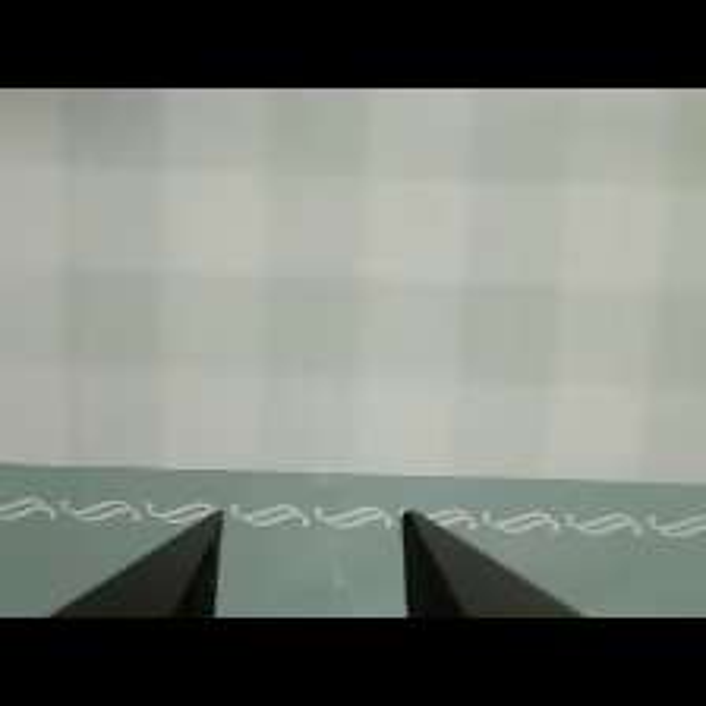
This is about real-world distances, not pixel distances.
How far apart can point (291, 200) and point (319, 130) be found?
1.17 inches

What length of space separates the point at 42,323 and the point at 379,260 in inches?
5.65

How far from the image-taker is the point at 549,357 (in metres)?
0.308

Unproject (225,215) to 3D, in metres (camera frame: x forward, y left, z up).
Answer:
(0.298, 0.033, 0.073)

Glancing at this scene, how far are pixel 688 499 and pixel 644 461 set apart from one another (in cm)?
2.6

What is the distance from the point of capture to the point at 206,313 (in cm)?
30.4

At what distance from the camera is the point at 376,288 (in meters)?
0.303

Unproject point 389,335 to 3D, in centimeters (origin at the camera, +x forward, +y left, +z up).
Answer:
(30.6, -3.5, 2.4)

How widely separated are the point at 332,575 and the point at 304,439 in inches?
2.45

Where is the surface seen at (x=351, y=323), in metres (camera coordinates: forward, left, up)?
(0.305, -0.019, 0.029)

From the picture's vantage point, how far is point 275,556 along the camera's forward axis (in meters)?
0.318

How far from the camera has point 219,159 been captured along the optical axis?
29.5 cm

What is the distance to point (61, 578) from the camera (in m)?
0.318

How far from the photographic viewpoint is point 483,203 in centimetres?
29.9

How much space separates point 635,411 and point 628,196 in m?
0.091

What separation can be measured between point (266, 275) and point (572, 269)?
12.8cm

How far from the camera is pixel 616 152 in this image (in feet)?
0.977

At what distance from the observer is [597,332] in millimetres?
308
